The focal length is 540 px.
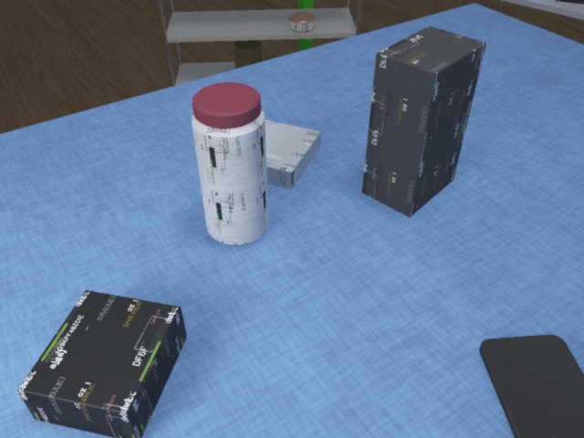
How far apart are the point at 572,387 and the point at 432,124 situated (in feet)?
0.808

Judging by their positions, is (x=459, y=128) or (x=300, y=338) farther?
(x=459, y=128)

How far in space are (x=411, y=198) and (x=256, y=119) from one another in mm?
186

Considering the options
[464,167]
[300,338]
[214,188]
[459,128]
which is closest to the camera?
[300,338]

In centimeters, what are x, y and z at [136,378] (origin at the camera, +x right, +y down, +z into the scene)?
(-10.7, 11.0, 37.1)

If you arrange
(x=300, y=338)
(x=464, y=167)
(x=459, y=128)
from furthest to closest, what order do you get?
1. (x=464, y=167)
2. (x=459, y=128)
3. (x=300, y=338)

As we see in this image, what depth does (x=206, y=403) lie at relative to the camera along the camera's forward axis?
1.313ft

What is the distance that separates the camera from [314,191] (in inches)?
23.42

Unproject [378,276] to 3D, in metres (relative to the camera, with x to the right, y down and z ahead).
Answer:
(0.080, 0.054, 0.497)

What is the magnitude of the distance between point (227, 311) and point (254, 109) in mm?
174

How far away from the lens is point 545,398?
0.394 m

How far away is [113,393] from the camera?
0.362 m

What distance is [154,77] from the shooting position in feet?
8.579

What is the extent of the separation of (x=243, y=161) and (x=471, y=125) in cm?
37.1

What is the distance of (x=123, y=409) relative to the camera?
0.353 m

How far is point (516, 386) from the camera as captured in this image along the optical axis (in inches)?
15.79

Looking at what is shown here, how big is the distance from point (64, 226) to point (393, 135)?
34.5 centimetres

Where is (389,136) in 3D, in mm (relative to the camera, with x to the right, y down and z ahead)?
(95, -81, 525)

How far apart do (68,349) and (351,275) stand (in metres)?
0.247

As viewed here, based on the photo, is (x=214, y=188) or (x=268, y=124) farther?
(x=268, y=124)

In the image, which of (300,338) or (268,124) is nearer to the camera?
(300,338)

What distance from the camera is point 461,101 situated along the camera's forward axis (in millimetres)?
522

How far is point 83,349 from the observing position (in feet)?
1.275
